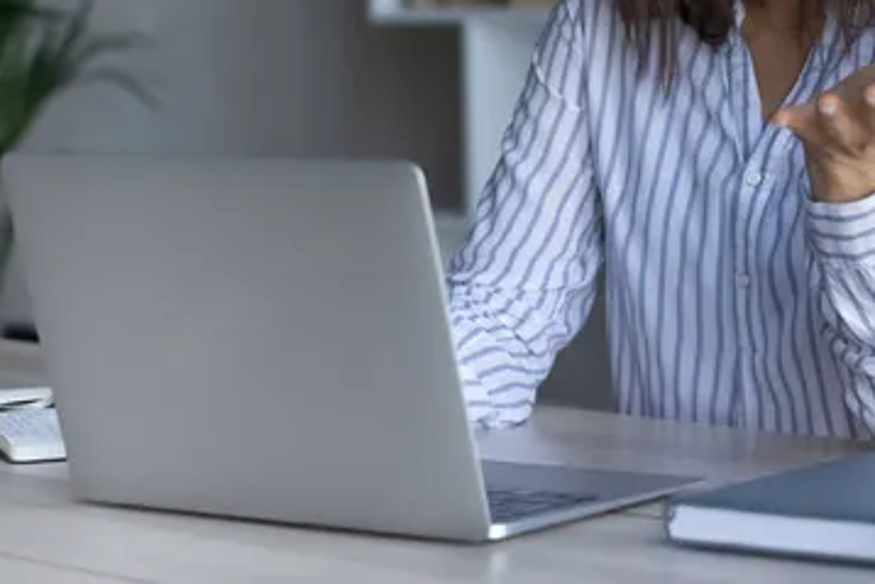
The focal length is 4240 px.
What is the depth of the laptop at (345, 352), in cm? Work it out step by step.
Opposite edges: (70, 469), (694, 482)
Actual span: about 35.0 cm
Span in the image = sqrt((694 - 70)^2 + (482 - 469)^2) = 624 px
Depth = focal length * actual span / span in the image = 4240 * 35.0 / 624 = 237.8 cm
